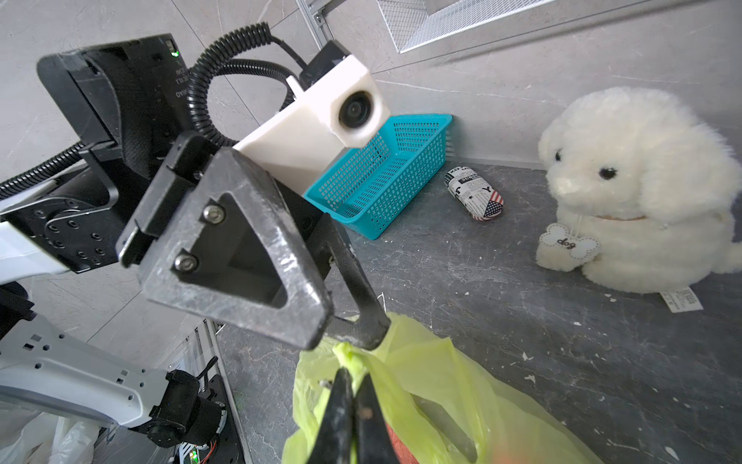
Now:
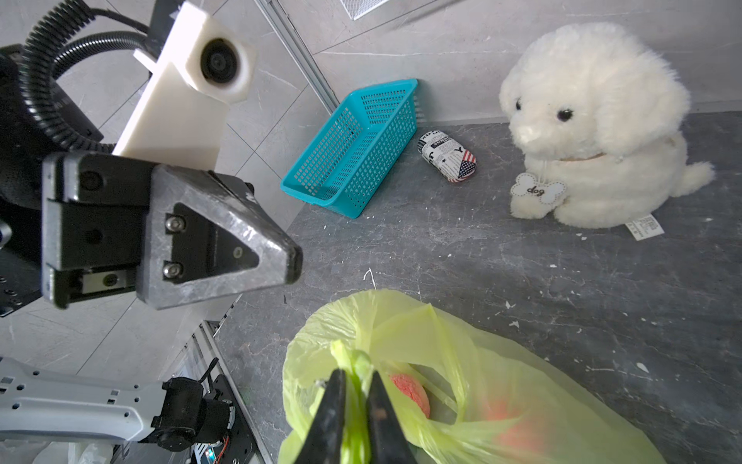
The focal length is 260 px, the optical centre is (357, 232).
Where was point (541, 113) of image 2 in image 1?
[582, 167]
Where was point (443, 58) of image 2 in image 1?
[480, 100]
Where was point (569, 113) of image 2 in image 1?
[613, 172]
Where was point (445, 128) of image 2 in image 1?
[474, 165]
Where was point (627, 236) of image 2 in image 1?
[661, 306]
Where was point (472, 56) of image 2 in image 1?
[510, 101]
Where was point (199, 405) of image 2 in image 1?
[194, 402]
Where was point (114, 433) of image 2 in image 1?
[112, 414]
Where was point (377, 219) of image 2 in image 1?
[396, 244]
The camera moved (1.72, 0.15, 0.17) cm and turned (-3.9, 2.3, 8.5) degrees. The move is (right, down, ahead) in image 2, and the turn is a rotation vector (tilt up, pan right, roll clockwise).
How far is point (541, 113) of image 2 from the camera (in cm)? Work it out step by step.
In image 1: (582, 167)
Lens distortion: small, but non-square pixels can throw off triangulation
Depth: about 25.9 cm
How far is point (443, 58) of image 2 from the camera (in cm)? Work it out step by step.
In image 1: (480, 100)
Lens distortion: small, but non-square pixels can throw off triangulation
Depth: about 52.7 cm
